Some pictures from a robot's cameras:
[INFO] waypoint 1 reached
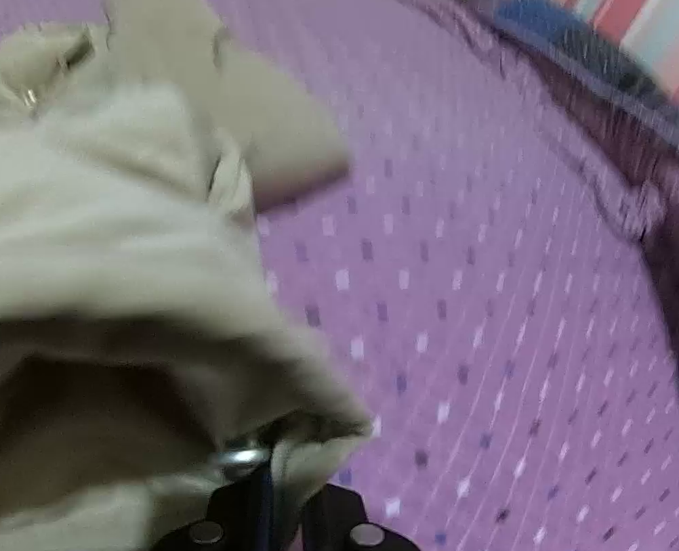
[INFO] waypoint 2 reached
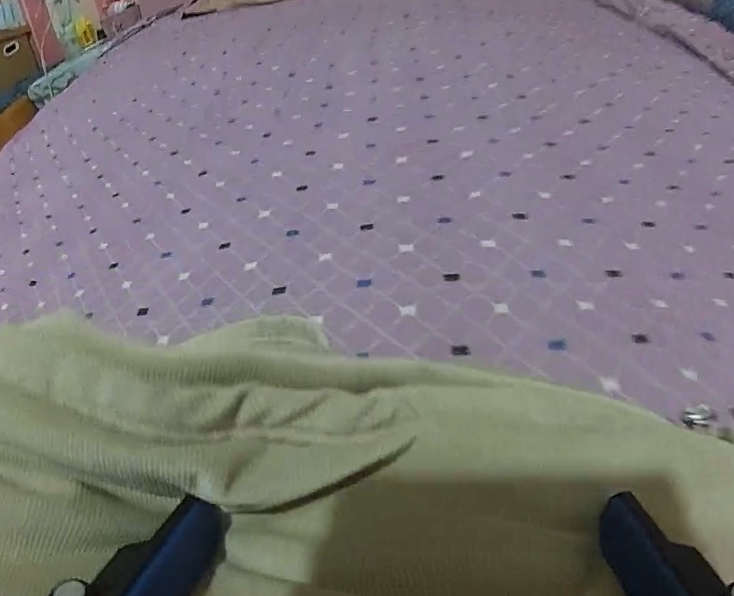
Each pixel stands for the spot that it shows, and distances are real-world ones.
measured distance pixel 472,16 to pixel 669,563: 834 millimetres
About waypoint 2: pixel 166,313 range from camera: 278 millimetres
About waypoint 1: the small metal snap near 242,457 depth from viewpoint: 93 millimetres
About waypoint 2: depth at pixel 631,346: 218 millimetres
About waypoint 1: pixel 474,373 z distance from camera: 279 millimetres
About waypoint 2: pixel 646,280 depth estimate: 249 millimetres
